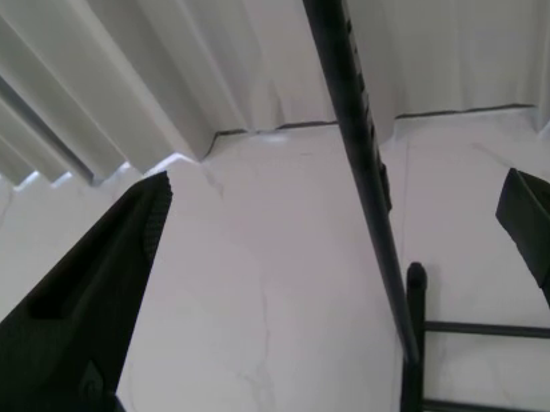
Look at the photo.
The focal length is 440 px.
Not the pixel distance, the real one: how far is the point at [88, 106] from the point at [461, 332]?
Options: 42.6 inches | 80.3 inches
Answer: 42.6 inches
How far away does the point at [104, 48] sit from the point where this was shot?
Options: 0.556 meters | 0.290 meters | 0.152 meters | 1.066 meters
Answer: 1.066 meters
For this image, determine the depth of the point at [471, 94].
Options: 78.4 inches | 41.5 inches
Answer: 41.5 inches
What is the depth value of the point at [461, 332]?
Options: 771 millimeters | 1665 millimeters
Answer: 771 millimeters
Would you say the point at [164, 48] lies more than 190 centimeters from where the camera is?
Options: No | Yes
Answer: No
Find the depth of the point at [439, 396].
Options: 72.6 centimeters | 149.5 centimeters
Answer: 72.6 centimeters
